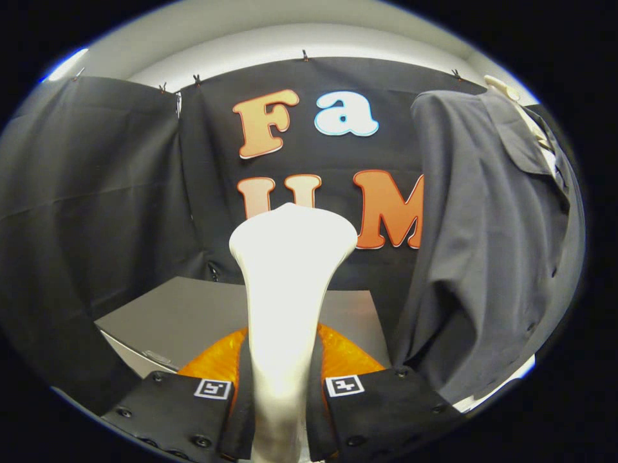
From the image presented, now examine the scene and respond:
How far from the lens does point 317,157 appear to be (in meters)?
0.773

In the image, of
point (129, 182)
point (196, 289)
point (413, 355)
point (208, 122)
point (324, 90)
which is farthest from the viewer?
point (208, 122)

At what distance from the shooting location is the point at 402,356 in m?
0.202

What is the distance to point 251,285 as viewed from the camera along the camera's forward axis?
120mm

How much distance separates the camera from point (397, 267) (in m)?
0.811

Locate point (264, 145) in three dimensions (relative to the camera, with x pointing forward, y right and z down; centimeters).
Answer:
(78.7, -17.0, -40.8)

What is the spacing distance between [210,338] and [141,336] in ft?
0.461

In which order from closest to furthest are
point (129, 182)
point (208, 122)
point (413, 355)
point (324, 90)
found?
point (413, 355) → point (129, 182) → point (324, 90) → point (208, 122)

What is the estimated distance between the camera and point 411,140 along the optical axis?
0.693 metres

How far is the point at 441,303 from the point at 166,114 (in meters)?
1.230

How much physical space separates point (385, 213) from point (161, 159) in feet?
3.216

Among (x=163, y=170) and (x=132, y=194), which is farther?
(x=163, y=170)

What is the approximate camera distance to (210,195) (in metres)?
0.878

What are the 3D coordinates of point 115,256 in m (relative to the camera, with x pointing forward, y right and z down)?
(0.498, -0.666, 0.092)

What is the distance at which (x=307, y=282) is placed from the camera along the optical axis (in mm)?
120

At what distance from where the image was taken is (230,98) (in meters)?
0.757

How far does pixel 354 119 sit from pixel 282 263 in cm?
81.7

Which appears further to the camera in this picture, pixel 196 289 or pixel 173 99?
pixel 173 99

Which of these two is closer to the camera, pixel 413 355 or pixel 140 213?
pixel 413 355

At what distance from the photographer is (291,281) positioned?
118 millimetres

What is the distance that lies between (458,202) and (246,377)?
0.203 meters

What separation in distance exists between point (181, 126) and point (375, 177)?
96.0 centimetres

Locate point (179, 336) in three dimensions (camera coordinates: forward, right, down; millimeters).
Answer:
(274, -220, 213)
